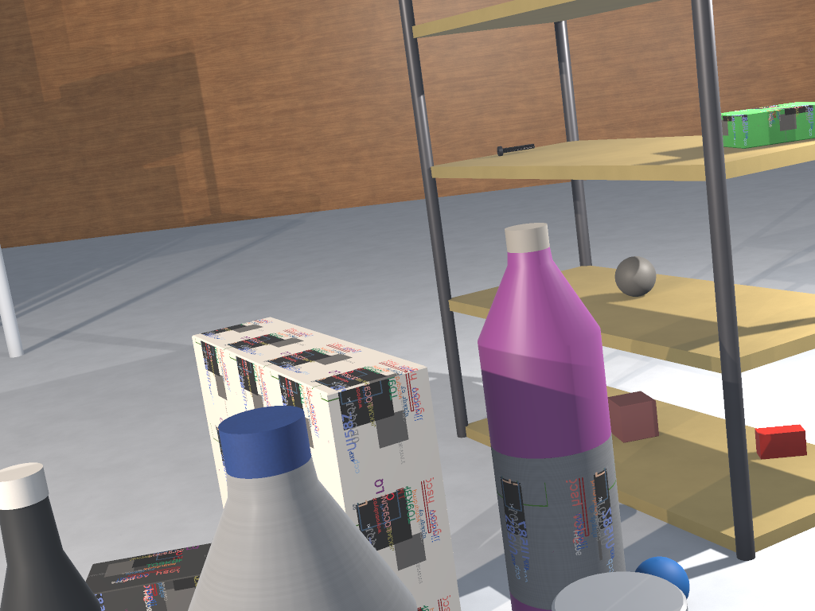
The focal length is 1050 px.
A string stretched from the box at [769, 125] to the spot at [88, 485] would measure 0.9 m.
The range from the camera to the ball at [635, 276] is 1.1 m.
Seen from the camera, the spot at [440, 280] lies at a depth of 1.2 m.
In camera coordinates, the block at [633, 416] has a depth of 1.1 m.
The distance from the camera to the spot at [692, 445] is 1.1 m.
